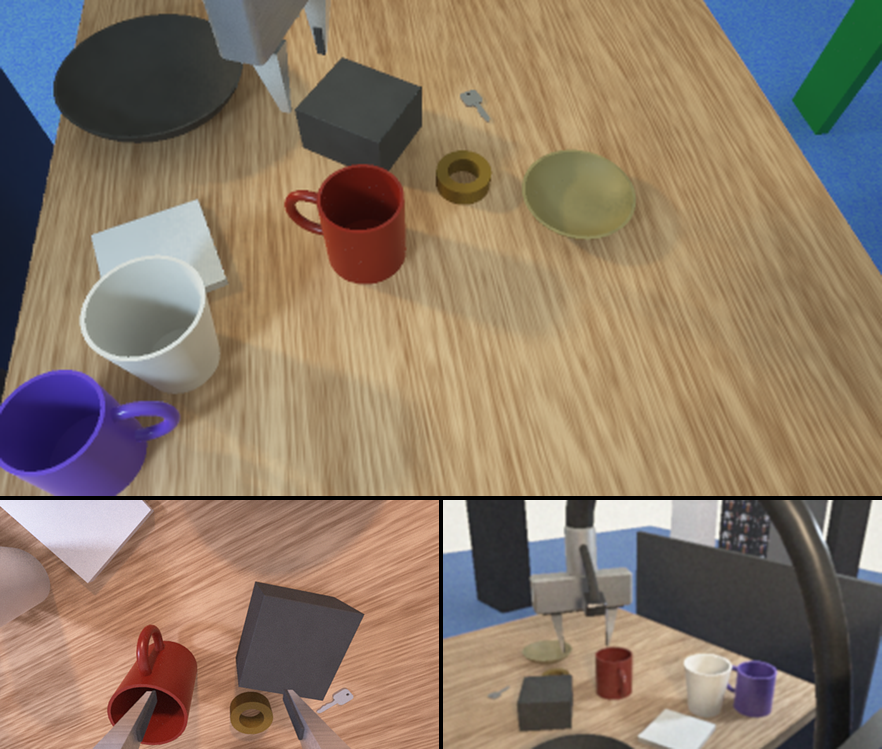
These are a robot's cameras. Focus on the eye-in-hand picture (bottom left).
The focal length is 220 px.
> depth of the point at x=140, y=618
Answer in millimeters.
Roughly 247mm from the viewpoint.
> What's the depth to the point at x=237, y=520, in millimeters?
Approximately 206mm.
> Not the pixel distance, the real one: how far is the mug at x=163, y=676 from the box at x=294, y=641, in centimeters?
Best guess: 12.2cm.
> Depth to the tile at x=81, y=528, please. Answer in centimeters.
Roughly 20.2cm.
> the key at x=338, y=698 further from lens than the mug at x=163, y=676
yes
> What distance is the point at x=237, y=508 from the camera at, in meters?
I'd say 0.202m.
